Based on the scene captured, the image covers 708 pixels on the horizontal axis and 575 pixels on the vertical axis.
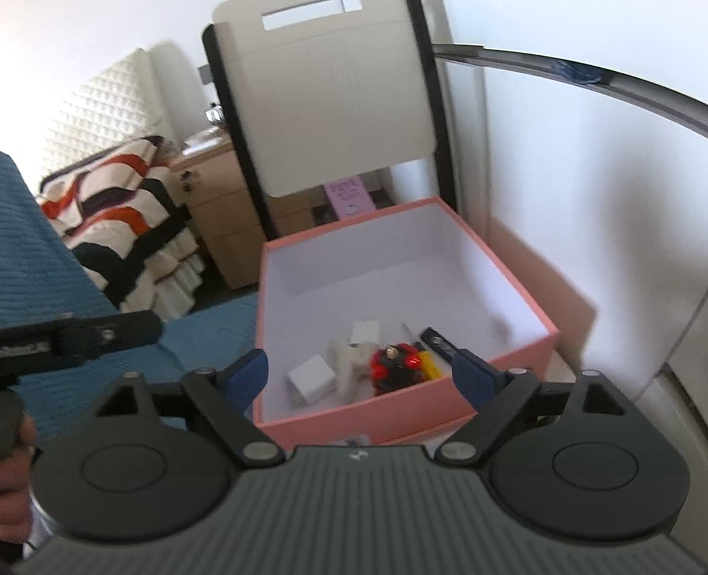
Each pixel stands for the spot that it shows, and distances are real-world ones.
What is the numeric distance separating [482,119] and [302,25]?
0.991 feet

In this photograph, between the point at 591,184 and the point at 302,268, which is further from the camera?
the point at 302,268

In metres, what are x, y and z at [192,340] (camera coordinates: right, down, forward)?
(-0.302, 0.102, 0.574)

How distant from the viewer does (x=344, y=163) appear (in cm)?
52.0

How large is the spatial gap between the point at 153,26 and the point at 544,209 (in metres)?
1.578

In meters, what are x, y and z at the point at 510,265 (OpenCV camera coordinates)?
(0.249, -0.033, 0.492)

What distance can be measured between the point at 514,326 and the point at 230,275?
1.122m

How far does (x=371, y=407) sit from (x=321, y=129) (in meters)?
0.410

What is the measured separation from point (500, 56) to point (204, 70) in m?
1.297

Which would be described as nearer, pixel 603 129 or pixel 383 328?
pixel 603 129

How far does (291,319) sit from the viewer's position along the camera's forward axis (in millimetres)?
561

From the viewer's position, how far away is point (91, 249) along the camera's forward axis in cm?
65.5

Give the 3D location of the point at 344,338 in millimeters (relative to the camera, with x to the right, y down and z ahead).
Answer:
(-13, 72, 466)

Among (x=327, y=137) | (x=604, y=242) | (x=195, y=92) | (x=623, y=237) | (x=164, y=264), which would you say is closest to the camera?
(x=623, y=237)

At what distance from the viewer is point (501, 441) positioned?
62 mm

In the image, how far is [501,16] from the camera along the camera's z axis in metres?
0.269

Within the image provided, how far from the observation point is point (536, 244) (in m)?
0.404

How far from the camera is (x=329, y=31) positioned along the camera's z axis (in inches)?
15.54

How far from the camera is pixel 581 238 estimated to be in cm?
30.7

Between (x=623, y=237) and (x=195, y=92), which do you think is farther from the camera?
(x=195, y=92)

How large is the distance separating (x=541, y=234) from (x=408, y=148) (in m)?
0.263

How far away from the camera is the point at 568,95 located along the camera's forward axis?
0.238m

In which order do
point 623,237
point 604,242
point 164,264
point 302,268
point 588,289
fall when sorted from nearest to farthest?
point 623,237 → point 604,242 → point 588,289 → point 302,268 → point 164,264
